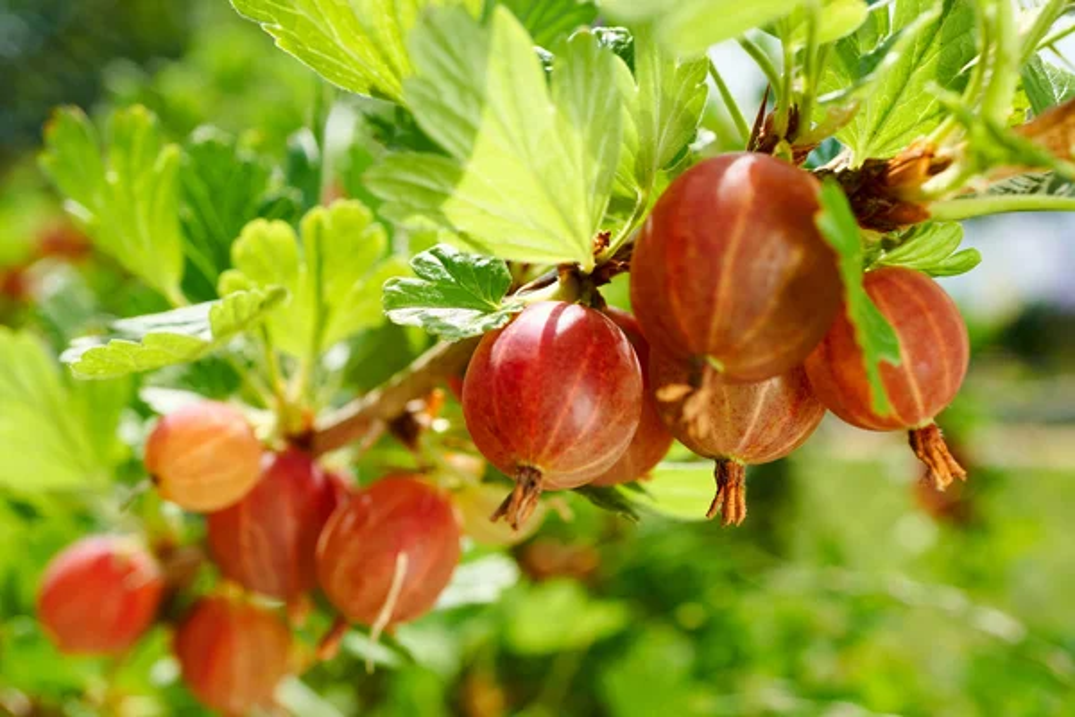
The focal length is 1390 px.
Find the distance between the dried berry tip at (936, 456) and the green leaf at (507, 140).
5.0 cm
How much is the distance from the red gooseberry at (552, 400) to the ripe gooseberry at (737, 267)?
2.1 cm
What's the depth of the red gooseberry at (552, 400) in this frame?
12.6 cm
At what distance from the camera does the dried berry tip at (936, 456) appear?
13.0 cm
